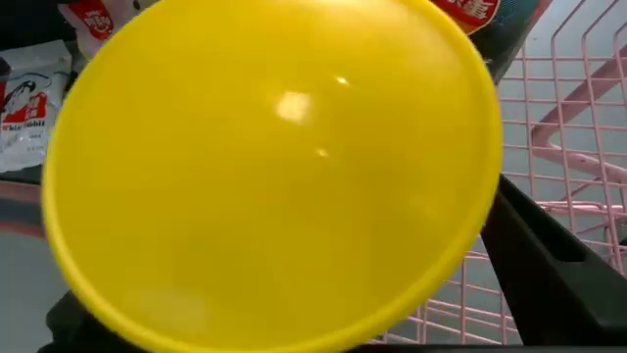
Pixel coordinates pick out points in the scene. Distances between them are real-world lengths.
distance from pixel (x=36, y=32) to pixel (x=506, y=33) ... 803 millimeters
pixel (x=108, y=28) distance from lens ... 313 millimeters
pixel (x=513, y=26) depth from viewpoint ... 122 millimeters
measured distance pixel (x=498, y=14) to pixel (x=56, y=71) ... 653 millimeters
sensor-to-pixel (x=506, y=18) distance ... 118 millimeters
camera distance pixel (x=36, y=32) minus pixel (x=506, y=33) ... 485 millimeters
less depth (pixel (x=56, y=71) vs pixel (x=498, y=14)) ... pixel (x=498, y=14)
